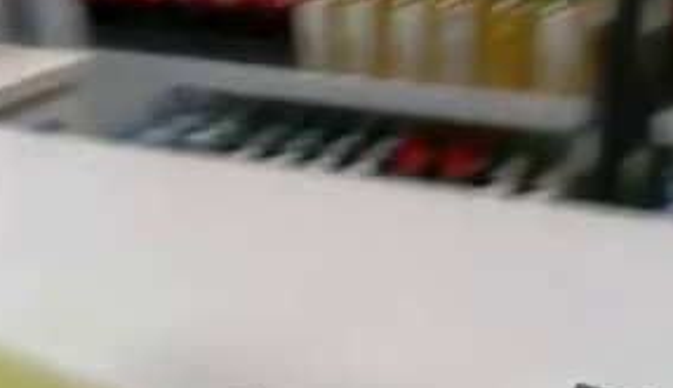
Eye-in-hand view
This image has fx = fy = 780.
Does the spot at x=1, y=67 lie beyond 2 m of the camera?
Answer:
no
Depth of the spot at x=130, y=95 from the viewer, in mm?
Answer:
1613
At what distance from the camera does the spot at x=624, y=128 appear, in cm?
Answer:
96.1
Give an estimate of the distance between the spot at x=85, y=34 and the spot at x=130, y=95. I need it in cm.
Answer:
22.8
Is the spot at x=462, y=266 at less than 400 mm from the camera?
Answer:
no
